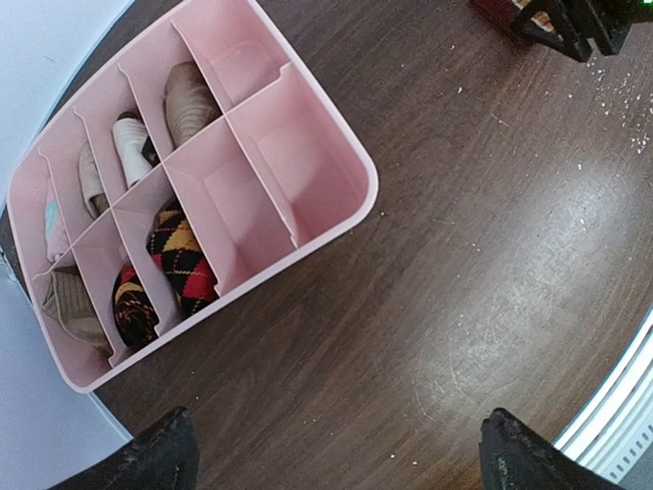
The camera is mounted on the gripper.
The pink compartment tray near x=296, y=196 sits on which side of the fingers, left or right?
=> Left
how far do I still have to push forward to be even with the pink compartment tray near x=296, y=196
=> 8.3 inches
